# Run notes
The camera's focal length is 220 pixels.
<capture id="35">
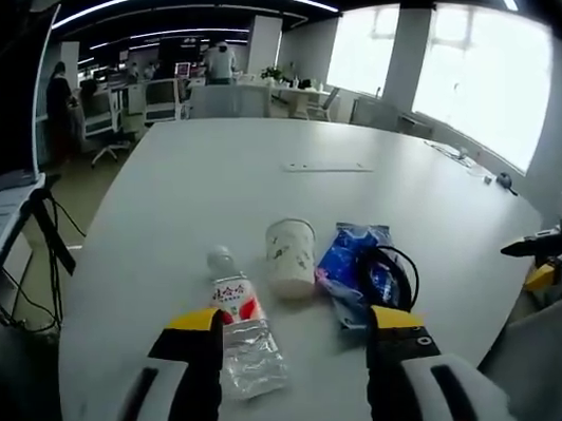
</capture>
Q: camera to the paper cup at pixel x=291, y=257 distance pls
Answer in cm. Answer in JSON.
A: {"answer_cm": 24.1}
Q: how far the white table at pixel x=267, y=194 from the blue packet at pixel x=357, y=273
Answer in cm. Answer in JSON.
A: {"answer_cm": 26.3}
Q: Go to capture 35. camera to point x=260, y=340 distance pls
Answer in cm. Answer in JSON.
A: {"answer_cm": 17.0}
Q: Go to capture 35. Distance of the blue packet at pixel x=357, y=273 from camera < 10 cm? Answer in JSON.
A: {"answer": false}
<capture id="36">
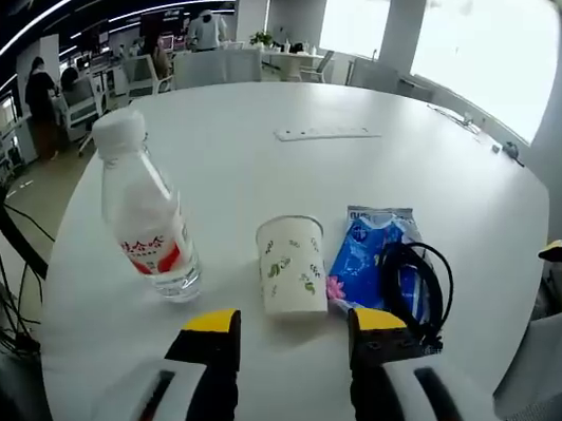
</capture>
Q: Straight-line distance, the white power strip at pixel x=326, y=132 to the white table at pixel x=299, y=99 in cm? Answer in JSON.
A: {"answer_cm": 28.5}
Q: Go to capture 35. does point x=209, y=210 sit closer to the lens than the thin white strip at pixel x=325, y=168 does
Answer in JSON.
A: {"answer": true}
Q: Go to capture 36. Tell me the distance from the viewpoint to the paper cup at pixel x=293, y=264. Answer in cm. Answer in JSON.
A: {"answer_cm": 16.6}
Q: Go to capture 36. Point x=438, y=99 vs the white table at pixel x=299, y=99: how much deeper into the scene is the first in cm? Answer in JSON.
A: {"answer_cm": 117.6}
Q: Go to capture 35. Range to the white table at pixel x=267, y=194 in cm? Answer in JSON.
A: {"answer_cm": 45.5}
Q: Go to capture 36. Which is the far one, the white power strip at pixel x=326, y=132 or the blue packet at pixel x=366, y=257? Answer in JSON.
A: {"answer": "white power strip"}
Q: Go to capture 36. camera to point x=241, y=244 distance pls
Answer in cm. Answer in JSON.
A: {"answer_cm": 25.3}
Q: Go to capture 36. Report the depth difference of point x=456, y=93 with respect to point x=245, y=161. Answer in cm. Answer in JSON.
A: {"answer_cm": 127.3}
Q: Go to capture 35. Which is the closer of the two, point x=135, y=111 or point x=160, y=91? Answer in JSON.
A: {"answer": "point x=160, y=91"}
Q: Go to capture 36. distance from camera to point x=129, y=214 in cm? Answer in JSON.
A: {"answer_cm": 10.9}
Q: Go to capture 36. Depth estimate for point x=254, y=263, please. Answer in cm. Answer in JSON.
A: {"answer_cm": 23.5}
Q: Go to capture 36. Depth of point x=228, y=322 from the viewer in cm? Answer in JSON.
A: {"answer_cm": 9.4}
